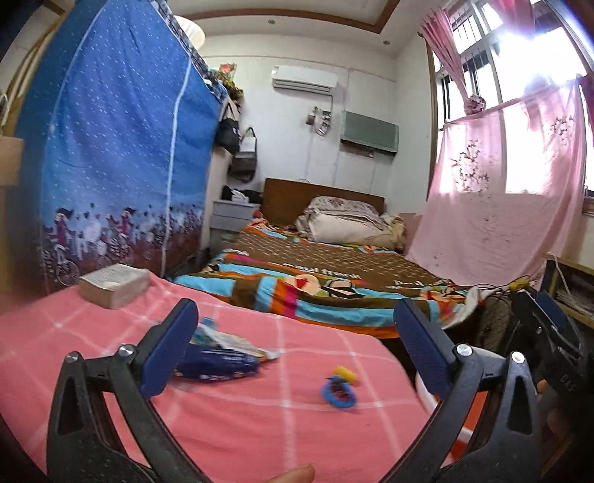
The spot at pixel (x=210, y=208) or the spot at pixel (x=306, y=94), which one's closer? the spot at pixel (x=210, y=208)
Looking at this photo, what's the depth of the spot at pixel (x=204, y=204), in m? 1.79 m
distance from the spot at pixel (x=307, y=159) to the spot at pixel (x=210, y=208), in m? 1.25 m
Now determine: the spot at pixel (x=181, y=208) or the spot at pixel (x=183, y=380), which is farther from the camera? the spot at pixel (x=181, y=208)
